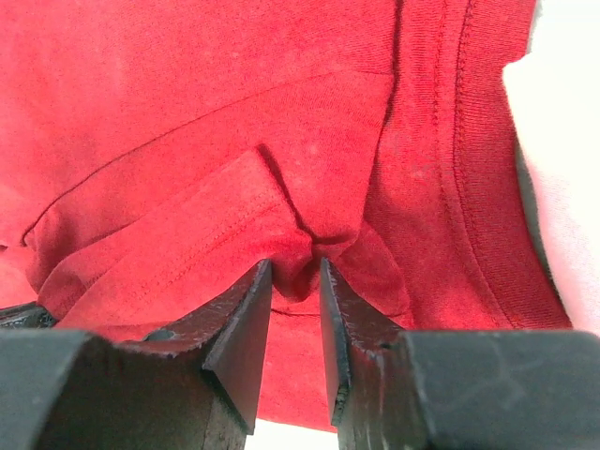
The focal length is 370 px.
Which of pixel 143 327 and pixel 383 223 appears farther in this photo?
pixel 143 327

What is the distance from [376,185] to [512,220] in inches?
1.95

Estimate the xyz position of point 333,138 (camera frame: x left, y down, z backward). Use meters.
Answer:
(-0.010, -0.032, -0.138)

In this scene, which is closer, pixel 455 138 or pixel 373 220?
pixel 455 138

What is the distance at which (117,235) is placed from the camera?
0.601ft

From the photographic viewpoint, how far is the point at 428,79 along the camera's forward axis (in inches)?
4.84

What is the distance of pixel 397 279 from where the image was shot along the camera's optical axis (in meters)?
0.15

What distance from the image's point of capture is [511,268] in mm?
135

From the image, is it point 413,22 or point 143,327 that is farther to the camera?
point 143,327

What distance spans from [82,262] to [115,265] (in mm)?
25

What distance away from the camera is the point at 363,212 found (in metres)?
0.14

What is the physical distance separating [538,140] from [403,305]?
77mm

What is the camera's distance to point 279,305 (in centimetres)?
16.8

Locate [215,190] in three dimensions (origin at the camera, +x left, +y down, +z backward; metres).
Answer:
(0.040, -0.014, -0.158)

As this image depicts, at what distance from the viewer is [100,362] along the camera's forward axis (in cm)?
3.7

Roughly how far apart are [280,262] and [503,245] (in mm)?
85

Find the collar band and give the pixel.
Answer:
(469, 141)

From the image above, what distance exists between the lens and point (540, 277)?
132mm
